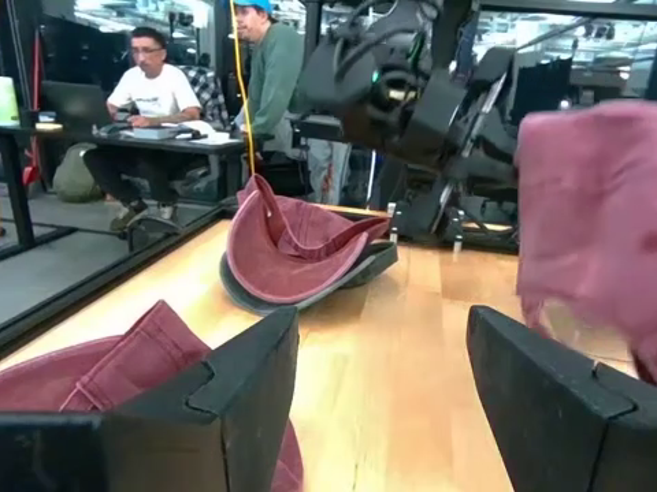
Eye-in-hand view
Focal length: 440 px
depth reading for the surface at x=177, y=155 (m):
2.74
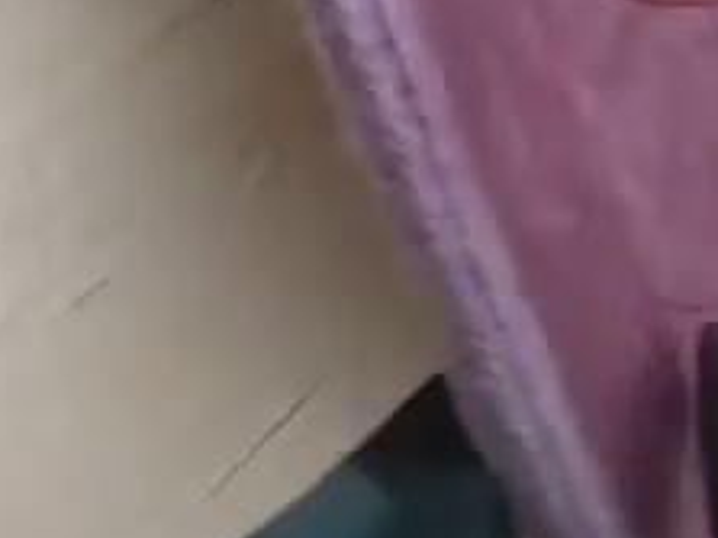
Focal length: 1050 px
depth reading for the surface at x=198, y=159 (m):
0.13
